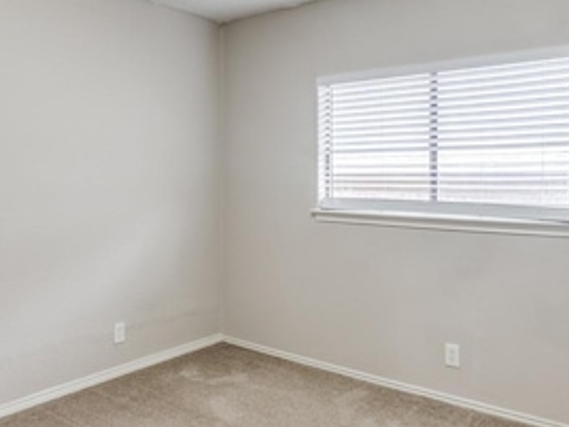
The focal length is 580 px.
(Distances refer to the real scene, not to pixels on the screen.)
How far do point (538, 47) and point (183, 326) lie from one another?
279cm

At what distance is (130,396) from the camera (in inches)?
130

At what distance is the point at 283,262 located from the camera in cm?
401

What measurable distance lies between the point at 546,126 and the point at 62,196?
262cm

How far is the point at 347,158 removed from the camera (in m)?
3.73

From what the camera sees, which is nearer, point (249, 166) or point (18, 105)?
point (18, 105)

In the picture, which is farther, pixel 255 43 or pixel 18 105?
pixel 255 43

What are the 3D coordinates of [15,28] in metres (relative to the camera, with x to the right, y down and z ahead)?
(-1.45, -1.00, 2.91)

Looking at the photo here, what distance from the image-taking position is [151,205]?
376cm

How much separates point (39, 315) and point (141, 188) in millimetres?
1001

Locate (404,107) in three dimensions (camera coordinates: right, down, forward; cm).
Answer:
(70, -64, 345)

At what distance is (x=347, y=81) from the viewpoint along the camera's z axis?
12.0 ft

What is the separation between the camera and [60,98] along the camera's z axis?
10.4 ft

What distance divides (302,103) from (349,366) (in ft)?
5.61

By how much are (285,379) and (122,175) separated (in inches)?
63.6

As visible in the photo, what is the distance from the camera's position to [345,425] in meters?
3.03

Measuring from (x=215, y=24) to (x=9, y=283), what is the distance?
7.67 ft

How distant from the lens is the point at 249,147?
13.5 ft

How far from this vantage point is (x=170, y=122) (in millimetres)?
3859

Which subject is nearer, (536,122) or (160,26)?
(536,122)

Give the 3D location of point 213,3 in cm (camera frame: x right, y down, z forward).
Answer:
(-48, -141, 371)
